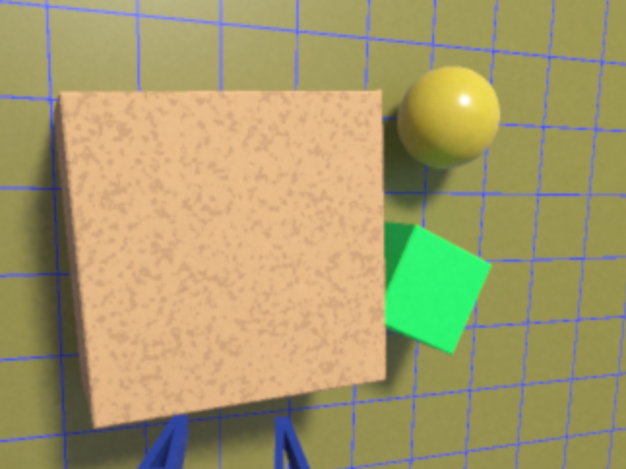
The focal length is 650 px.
Work out how far the box at pixel <221, 245> is from the camera's viewpoint. Answer: 0.222 metres
What's the distance to the cube at pixel <429, 285> from the camera position? Answer: 0.278 metres
how far away is the spot at <533, 177> from the camera in this shot Answer: 0.350 metres
What is the true 3D distance from the box at pixel <221, 245> to the ball at pixel <448, 117>? Answer: 0.116 metres
Depth check: which is nearer the camera, the ball at pixel <448, 117> or the spot at <547, 148>? Answer: the ball at pixel <448, 117>
What's the depth of the spot at <570, 283> in this frame? Answer: 0.366 metres
Quick one: depth of the spot at <157, 4>? Answer: 0.268 metres
For this image, determine the depth of the spot at <473, 61>. Answer: 0.330 metres
